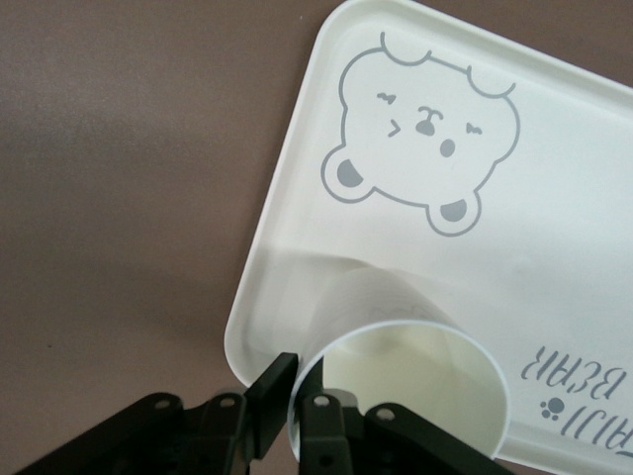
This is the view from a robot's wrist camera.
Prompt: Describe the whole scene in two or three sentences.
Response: A white tray with rounded corners lies on a plain brown surface, decorated with a grey cartoon bear face and some grey lettering that appears upside down. A white cup is at the lower part of the view, over the tray, with black gripper fingers at its rim.

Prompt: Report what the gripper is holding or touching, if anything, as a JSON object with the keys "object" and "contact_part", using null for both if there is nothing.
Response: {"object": "white cup", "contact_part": "rim"}

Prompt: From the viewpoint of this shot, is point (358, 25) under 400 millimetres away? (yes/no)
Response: Yes

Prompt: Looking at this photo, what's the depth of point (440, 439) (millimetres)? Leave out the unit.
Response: 99

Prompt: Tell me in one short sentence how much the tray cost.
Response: I can't tell the tray's price from a photo.

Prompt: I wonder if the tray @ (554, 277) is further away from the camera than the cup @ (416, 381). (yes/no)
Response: Yes

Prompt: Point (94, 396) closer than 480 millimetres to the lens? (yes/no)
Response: Yes

